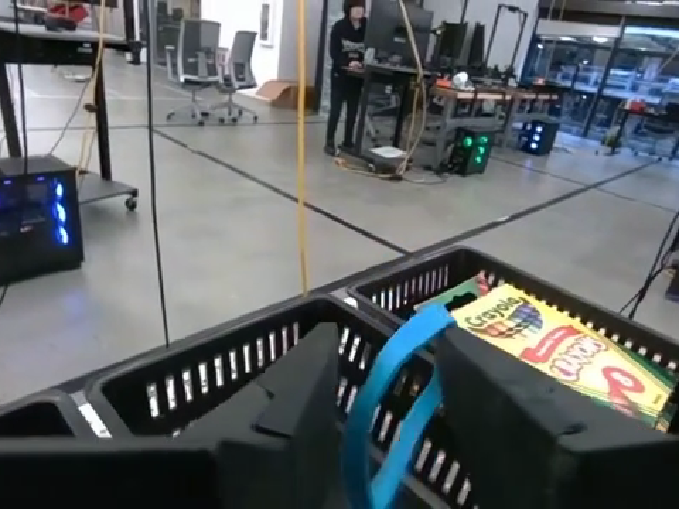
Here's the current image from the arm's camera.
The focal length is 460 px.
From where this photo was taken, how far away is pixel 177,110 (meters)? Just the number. 5.16
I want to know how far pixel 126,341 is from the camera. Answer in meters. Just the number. 1.76
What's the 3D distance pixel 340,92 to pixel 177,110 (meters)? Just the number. 1.99
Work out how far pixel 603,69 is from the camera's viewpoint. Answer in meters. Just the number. 5.07
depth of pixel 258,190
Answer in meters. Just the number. 3.41
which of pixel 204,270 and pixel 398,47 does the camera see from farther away pixel 398,47
